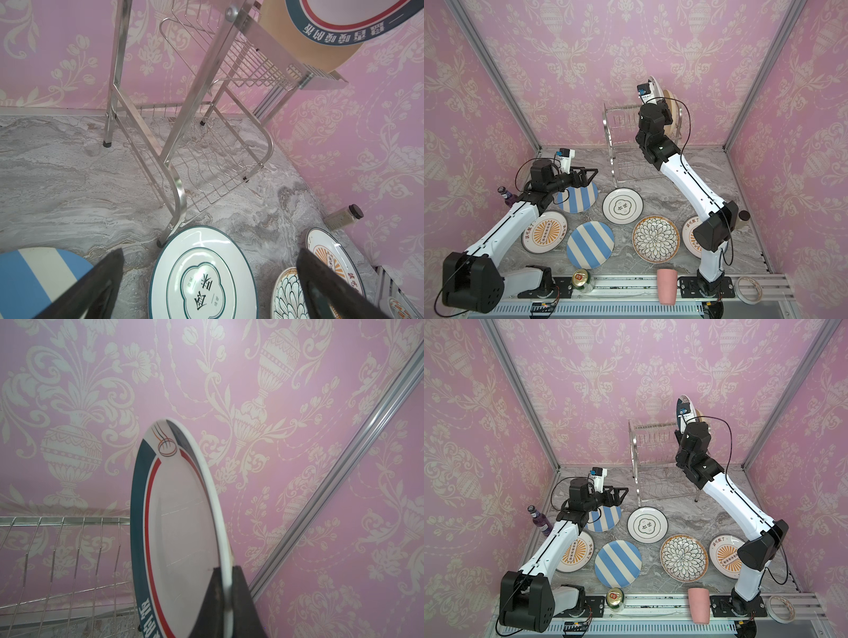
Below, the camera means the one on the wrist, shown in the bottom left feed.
range to pixel x=132, y=466	14 in
range to pixel x=269, y=558	25 in
range to pixel x=241, y=576	3 in
range to pixel x=313, y=351	13 in
range to pixel x=287, y=374	13 in
